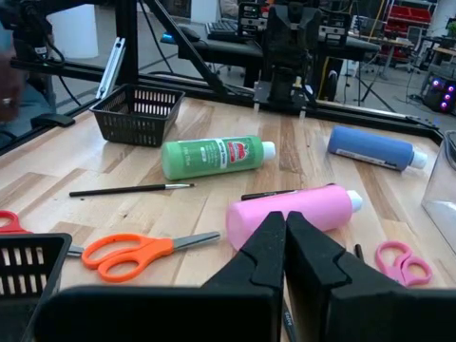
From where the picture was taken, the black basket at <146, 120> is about 0.442 metres away.
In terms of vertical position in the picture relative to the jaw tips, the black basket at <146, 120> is further up.
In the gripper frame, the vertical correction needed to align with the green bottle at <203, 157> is 0.066 metres down.
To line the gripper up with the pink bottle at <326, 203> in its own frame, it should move 0.067 metres to the right and 0.093 metres down.
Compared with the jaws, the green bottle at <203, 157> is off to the left.
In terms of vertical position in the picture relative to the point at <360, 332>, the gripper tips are further up.
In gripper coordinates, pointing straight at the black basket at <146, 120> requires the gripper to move down.
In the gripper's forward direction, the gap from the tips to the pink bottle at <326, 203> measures 0.204 metres.
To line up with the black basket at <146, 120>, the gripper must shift left.
